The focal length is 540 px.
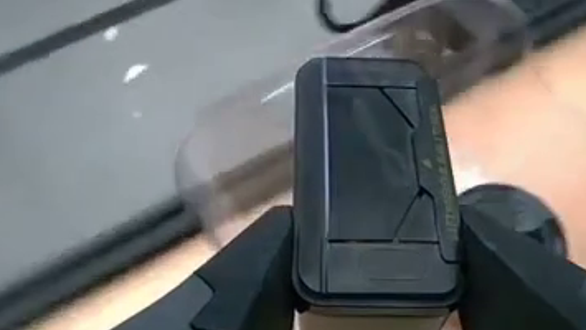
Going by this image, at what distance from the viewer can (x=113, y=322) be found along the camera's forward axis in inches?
11.22

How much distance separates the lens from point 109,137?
1.372 m

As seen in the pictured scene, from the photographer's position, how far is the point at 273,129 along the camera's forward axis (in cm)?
24.8

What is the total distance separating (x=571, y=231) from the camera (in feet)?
0.958

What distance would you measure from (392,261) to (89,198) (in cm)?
129.7

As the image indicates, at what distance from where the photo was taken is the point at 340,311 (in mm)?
91

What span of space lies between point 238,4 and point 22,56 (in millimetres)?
629

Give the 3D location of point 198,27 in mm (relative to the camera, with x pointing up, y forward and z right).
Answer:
(397, 1540, -269)

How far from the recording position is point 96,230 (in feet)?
4.080

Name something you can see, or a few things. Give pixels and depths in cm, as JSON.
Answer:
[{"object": "black flip lid", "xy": [375, 172], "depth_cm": 9.9}]

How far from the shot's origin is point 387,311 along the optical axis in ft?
0.298

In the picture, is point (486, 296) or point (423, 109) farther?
point (423, 109)

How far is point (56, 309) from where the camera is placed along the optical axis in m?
0.288

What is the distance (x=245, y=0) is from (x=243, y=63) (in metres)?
0.244

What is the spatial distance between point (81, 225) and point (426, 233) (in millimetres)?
1274

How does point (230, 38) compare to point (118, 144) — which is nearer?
point (118, 144)

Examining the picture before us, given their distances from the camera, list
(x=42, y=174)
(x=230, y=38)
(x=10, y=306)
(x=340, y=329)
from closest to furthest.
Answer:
1. (x=340, y=329)
2. (x=10, y=306)
3. (x=42, y=174)
4. (x=230, y=38)

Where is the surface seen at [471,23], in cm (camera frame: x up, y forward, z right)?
(6.8, 25.0, 8.6)
